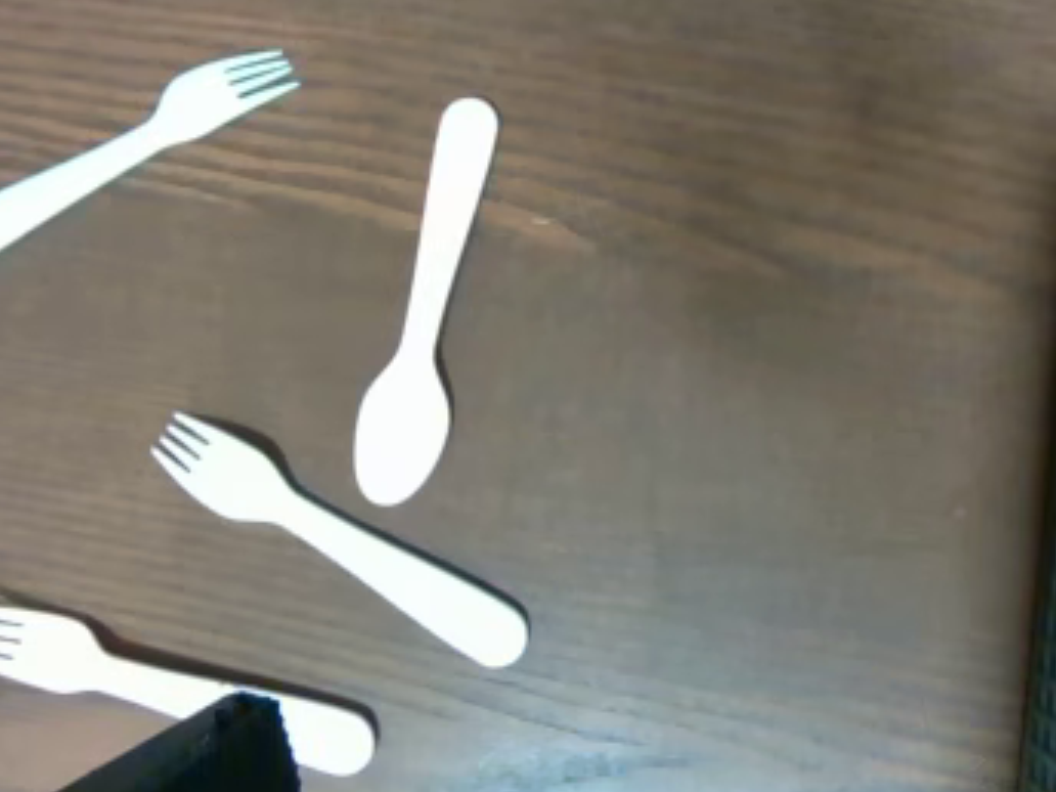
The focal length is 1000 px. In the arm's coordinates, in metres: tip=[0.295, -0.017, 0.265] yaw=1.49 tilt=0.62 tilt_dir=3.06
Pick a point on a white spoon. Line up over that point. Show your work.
White spoon: pixel (406, 406)
Where the gripper would land: (674, 609)
Error right in the picture: about -0.102 m
Error up in the picture: about 0.074 m
Picture right, in the arm's axes = (cos(yaw), sin(yaw)) = (cos(1.49), sin(1.49)) = (0.081, 0.997)
Picture up, in the arm's axes = (-sin(yaw), cos(yaw)) = (-0.997, 0.081)
Move = error right * picture right + error up * picture up = -0.102 * (0.081, 0.997) + 0.074 * (-0.997, 0.081) = (-0.082, -0.096) m
Target = tip + move = (0.295, -0.017) + (-0.082, -0.096) = (0.213, -0.113) m
Distance to move = sqrt((-0.082)^2 + (-0.096)^2) = 0.126 m
Lined up to begin with (within 0.02 m)? 0.126 >= 0.02, so no
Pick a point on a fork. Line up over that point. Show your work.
Fork: pixel (234, 84)
Where the gripper would land: (674, 609)
Error right in the picture: about -0.179 m
Error up in the picture: about 0.204 m
Picture right, in the arm's axes = (cos(yaw), sin(yaw)) = (cos(1.49), sin(1.49)) = (0.081, 0.997)
Picture up, in the arm's axes = (-sin(yaw), cos(yaw)) = (-0.997, 0.081)
Move = error right * picture right + error up * picture up = -0.179 * (0.081, 0.997) + 0.204 * (-0.997, 0.081) = (-0.218, -0.162) m
Target = tip + move = (0.295, -0.017) + (-0.218, -0.162) = (0.077, -0.179) m
Distance to move = sqrt((-0.218)^2 + (-0.162)^2) = 0.272 m
Lined up to begin with (within 0.02 m)? 0.272 >= 0.02, so no
